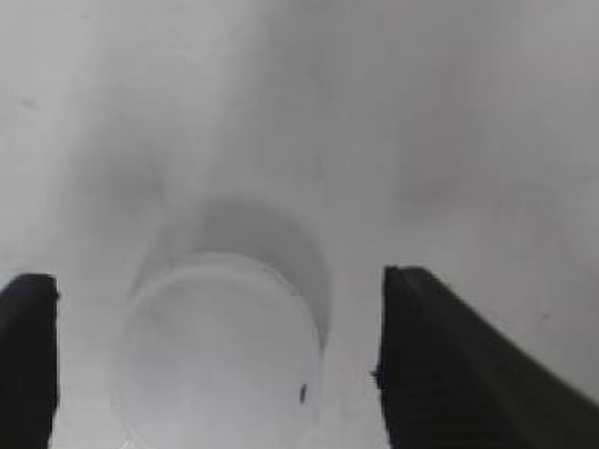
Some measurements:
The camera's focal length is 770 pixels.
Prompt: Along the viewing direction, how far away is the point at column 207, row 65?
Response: 13.4 centimeters, roughly.

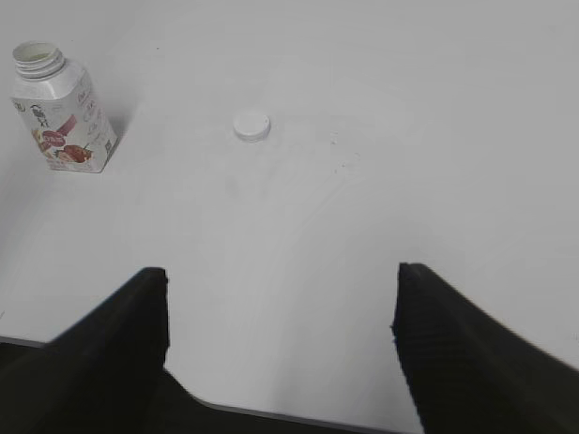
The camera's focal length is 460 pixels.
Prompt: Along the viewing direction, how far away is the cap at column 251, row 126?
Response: 48.6 centimeters, roughly.

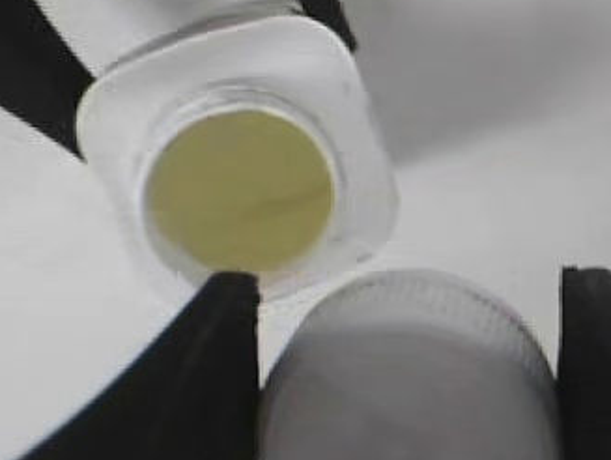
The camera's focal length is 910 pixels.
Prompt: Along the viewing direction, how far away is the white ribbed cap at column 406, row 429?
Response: 10.9 centimeters, roughly.

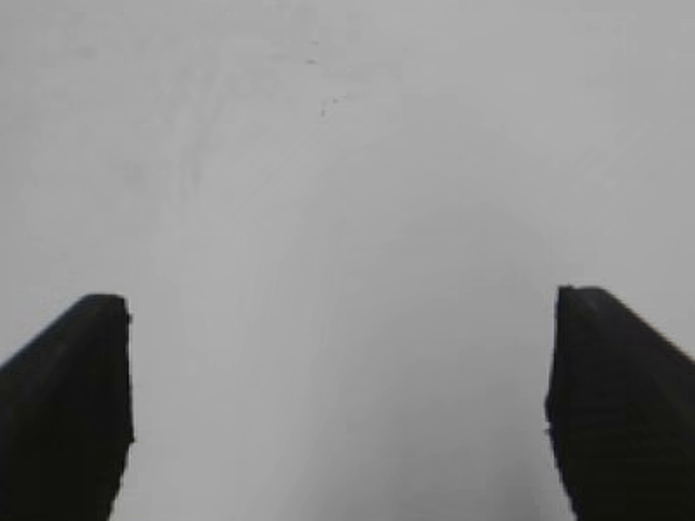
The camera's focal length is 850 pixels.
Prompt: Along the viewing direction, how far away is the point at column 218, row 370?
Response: 37.2 centimeters, roughly.

